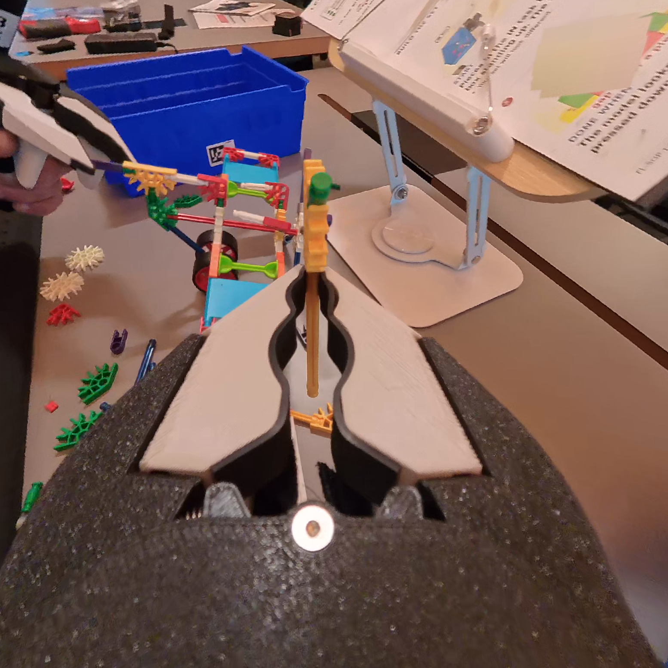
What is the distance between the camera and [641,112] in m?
0.172

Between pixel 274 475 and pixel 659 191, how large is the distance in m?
0.206

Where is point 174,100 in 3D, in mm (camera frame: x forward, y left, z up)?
(536, 269, 394)

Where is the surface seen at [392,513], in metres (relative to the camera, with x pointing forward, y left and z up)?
(0.059, -0.009, -0.028)

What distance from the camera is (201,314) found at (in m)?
0.331

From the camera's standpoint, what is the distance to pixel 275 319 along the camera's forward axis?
3.96 inches

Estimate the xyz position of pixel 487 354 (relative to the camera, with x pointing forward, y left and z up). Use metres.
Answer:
(0.323, -0.137, -0.015)

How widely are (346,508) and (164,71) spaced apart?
659mm

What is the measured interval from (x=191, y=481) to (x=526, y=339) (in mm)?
340

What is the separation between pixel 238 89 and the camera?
0.583 m

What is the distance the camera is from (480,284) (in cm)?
37.2

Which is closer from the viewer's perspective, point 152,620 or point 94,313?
point 152,620

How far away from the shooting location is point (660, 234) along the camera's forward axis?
116.2 centimetres

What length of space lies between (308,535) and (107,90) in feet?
2.224

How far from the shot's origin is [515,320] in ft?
1.141

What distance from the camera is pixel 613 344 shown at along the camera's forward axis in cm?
33.7

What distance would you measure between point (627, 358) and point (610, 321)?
0.044 meters

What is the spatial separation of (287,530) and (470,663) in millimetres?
26

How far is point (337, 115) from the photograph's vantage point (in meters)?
0.630
